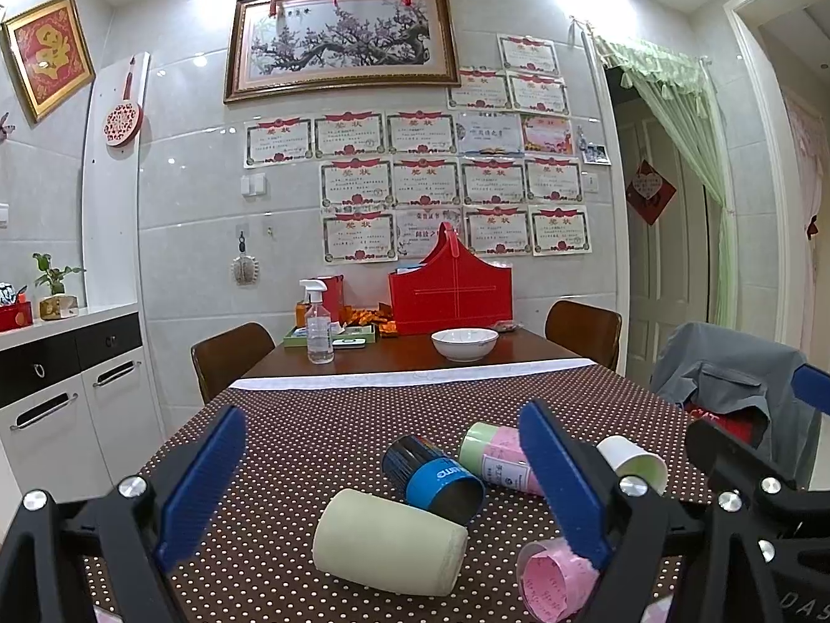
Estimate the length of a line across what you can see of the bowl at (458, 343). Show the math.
True size ≈ 14.6 cm
Edge pixels: (434, 345), (494, 345)
Size in the image = 494 - 434 = 60 px
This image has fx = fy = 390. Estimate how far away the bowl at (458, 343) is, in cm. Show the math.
Depth = focal length × true size / size in the image = 390 × 14.6 / 60 = 94.9 cm
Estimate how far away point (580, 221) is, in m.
1.440
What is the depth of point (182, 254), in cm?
143.2
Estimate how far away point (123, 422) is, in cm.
121.3
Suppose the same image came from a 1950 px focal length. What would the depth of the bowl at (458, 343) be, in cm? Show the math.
Depth = focal length × true size / size in the image = 1950 × 14.6 / 60 = 474.5 cm
